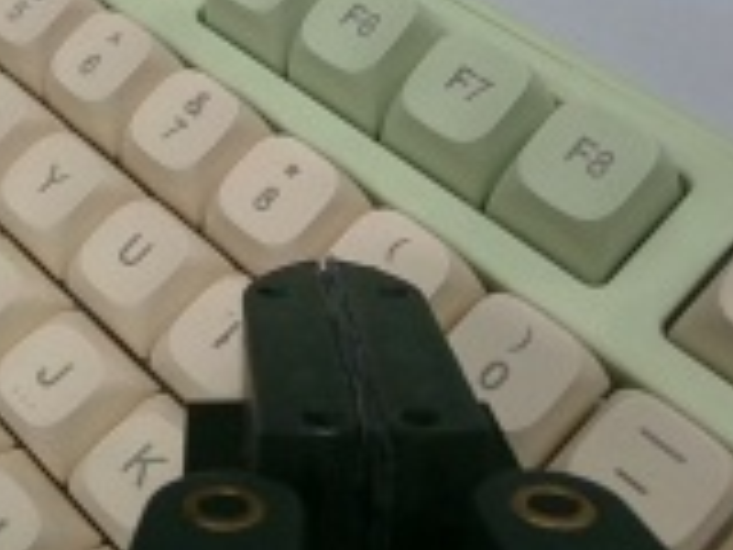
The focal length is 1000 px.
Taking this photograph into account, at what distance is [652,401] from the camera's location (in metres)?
0.11

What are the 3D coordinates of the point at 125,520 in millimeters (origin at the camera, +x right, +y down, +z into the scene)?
(-29, 29, 115)

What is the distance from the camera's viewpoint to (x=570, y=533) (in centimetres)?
6.7

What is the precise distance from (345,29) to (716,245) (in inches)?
2.24

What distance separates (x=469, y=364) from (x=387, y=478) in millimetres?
46

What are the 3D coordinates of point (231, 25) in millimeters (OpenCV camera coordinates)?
(-21, -39, 153)

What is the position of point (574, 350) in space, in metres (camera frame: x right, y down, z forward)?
(0.023, 0.009, 0.117)

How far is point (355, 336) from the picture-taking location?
0.09 meters

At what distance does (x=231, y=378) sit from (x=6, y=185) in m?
0.05

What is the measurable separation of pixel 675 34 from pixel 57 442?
130 mm

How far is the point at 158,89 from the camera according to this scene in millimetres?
143

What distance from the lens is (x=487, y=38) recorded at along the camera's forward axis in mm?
143

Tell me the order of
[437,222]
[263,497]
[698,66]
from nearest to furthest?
[263,497] → [437,222] → [698,66]

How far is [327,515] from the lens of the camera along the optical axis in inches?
2.94

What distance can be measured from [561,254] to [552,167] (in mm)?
11

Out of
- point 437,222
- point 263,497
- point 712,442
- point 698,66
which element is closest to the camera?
point 263,497

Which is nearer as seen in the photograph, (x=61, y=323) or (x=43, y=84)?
(x=61, y=323)

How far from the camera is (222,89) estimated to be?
0.14 m

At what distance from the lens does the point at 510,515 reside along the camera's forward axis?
0.07 metres

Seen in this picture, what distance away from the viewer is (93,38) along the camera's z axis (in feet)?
0.49

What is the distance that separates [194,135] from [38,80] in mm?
33

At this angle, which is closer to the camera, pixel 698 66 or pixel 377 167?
pixel 377 167
